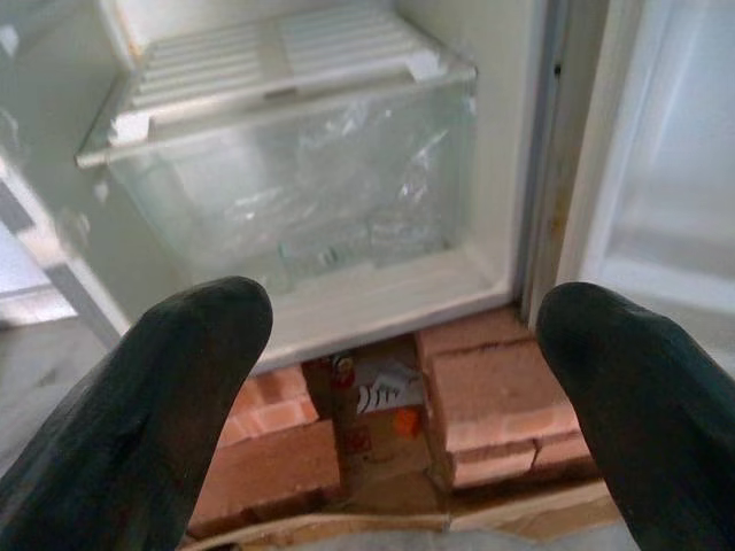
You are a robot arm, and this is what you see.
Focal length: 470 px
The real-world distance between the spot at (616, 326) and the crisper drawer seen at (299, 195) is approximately 443 mm.
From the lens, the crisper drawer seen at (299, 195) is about 496 mm away.
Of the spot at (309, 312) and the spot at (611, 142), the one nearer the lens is the spot at (611, 142).
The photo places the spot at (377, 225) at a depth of 542 mm.
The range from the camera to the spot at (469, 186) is 529 mm.
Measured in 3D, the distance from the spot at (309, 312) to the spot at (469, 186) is 231 mm.
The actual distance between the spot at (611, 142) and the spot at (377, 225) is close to 299 mm.
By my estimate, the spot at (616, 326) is 78 mm from the camera.
